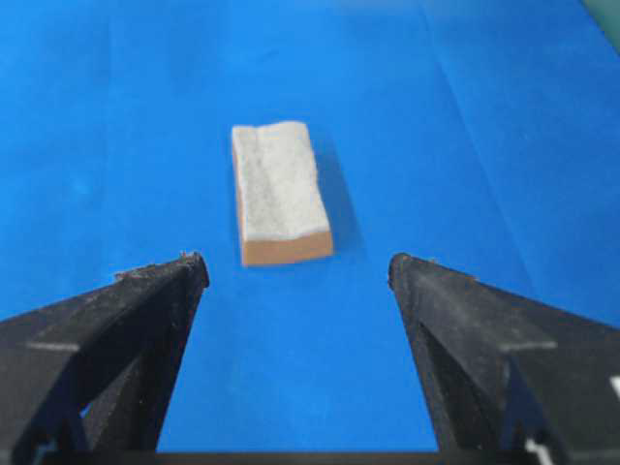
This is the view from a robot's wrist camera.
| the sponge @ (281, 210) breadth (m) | 0.054 |
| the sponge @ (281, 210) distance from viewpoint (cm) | 40.7 |
